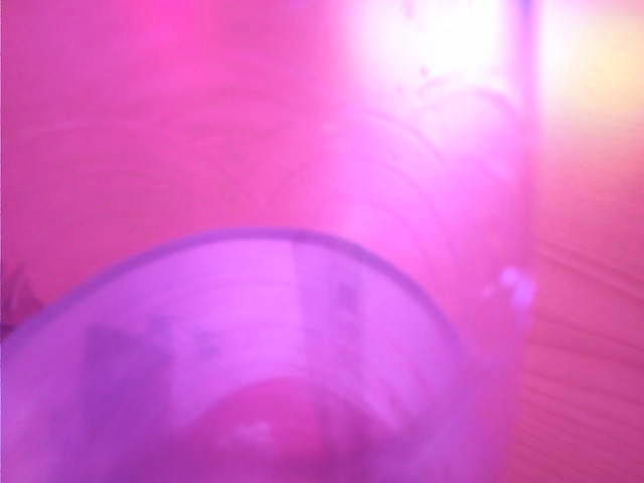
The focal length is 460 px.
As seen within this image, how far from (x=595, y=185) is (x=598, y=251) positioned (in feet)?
0.157

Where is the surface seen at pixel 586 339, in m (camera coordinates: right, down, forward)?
(0.106, 0.041, 0.189)

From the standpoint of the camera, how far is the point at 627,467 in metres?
0.156

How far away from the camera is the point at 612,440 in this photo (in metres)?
0.162

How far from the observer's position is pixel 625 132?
0.905ft

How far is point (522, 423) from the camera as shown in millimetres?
169

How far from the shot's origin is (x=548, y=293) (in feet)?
0.675

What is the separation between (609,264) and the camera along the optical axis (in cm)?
21.3

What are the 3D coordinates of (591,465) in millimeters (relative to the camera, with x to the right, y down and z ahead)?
(91, 78, 158)

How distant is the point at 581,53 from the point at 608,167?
12.8 centimetres

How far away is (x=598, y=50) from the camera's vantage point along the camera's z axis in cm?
33.6

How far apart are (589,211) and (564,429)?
119mm

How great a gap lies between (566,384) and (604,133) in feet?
0.567

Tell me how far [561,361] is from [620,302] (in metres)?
0.043

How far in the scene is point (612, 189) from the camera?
24.5 cm

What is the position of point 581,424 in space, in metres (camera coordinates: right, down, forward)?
(0.092, 0.067, 0.167)

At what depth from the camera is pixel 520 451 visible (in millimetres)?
163
